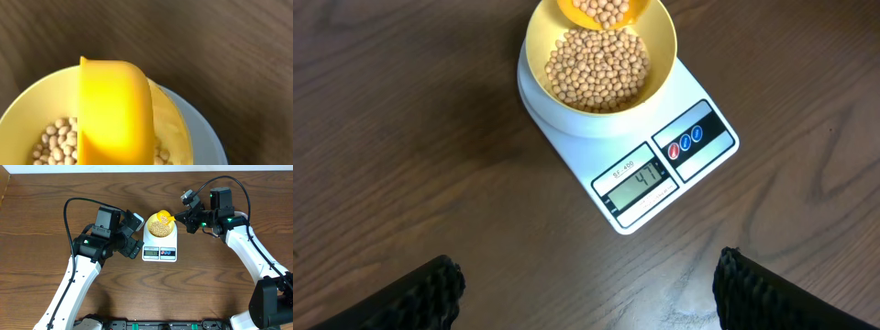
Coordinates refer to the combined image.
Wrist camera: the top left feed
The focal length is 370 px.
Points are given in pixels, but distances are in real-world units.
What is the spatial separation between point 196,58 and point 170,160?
12.2cm

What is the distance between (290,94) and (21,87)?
0.725 feet

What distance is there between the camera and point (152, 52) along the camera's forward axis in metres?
0.33

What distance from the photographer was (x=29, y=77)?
0.33 meters

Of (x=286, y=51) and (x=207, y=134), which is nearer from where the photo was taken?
(x=207, y=134)

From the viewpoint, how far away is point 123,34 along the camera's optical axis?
34.2 centimetres

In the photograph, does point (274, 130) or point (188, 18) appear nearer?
point (274, 130)

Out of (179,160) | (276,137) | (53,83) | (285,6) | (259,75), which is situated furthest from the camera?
(285,6)

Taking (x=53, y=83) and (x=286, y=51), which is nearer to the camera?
(x=53, y=83)

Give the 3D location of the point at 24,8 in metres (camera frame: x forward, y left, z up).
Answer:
(0.373, 0.127, 0.078)

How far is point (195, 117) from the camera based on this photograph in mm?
255

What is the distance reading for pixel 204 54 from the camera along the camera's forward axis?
322 millimetres

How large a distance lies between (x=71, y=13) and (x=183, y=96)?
14.3cm

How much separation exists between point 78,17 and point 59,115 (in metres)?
0.14

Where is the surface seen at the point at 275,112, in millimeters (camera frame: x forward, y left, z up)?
(291, -92, -22)

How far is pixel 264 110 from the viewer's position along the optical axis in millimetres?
293

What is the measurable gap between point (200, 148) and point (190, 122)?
1.9 centimetres

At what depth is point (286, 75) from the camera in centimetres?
30.5

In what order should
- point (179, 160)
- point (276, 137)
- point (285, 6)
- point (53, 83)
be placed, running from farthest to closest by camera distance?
point (285, 6)
point (276, 137)
point (53, 83)
point (179, 160)

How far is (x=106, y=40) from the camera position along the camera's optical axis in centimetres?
34.1

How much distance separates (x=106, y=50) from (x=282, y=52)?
142 mm

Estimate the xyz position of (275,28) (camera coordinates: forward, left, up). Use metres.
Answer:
(0.326, -0.102, 0.043)

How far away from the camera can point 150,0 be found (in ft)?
1.17
